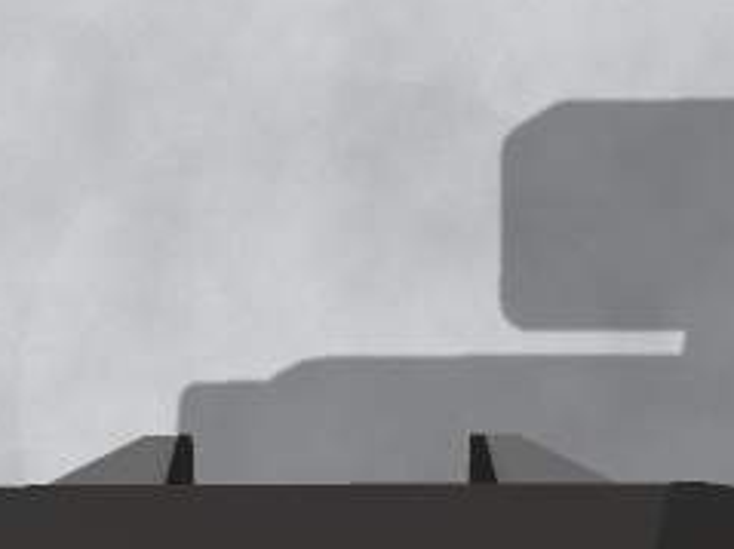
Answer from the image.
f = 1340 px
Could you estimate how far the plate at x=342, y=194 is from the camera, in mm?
approx. 289 mm
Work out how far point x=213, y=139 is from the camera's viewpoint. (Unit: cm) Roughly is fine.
approx. 29 cm
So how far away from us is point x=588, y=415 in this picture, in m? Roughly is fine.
approx. 0.29 m
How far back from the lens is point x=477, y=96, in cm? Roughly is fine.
approx. 30 cm
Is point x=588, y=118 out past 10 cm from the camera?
yes
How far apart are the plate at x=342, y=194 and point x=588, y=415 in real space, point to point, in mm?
approx. 71 mm
